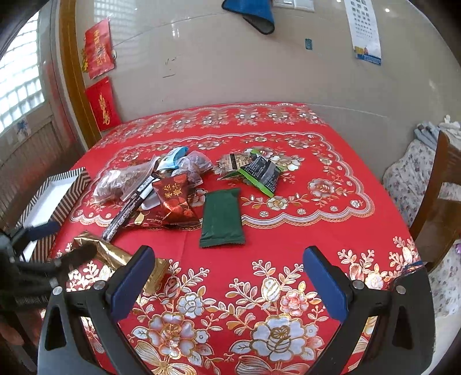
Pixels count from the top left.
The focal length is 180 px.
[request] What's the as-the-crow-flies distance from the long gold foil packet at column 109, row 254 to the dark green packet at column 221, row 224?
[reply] around 5.5 in
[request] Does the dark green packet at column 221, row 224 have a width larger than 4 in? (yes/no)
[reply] no
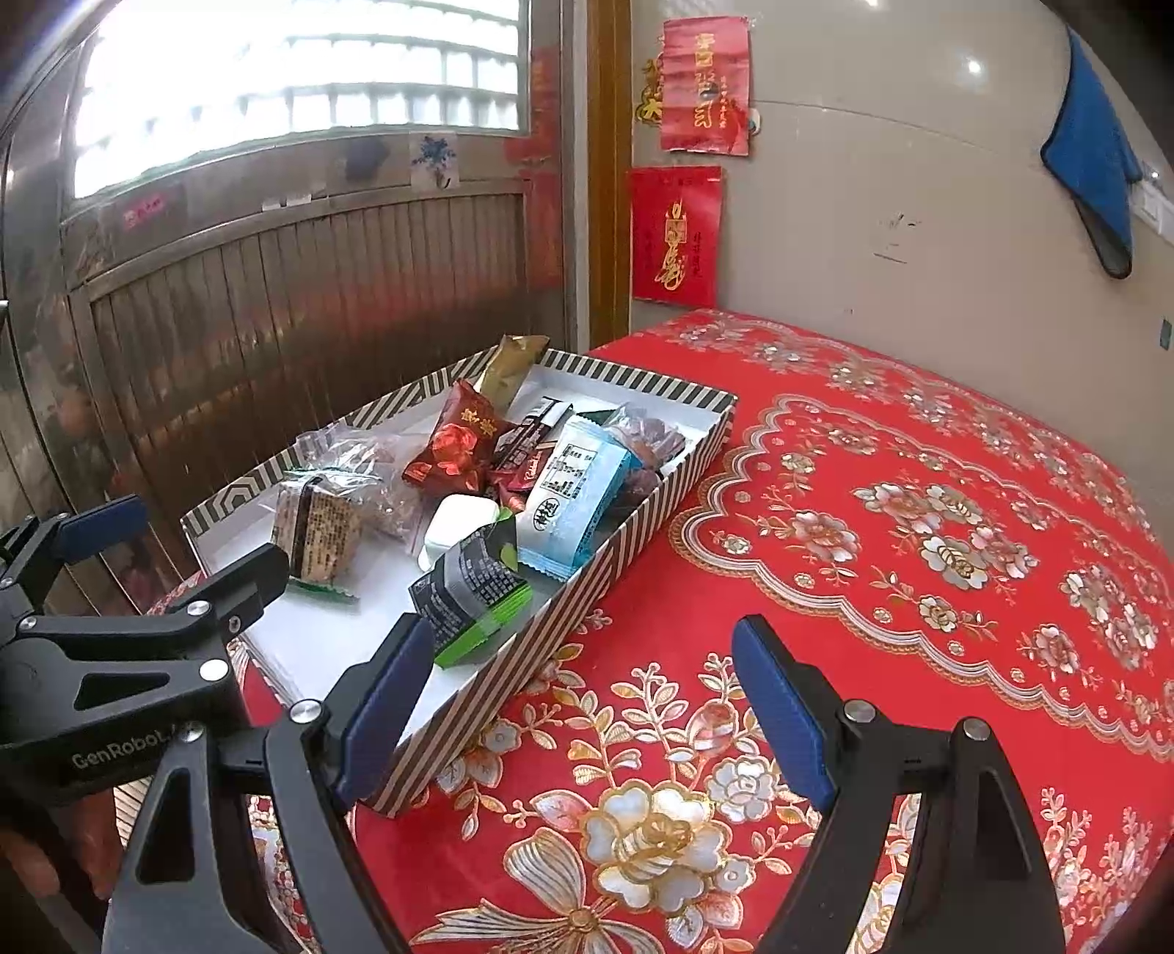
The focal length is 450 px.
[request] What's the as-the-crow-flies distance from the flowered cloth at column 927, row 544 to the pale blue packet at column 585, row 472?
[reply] around 9.1 in
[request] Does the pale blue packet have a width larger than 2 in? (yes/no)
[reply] no
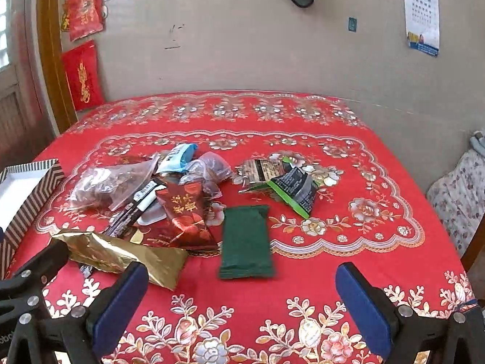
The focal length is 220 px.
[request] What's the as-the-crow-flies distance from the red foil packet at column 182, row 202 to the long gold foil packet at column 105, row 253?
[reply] around 3.8 in
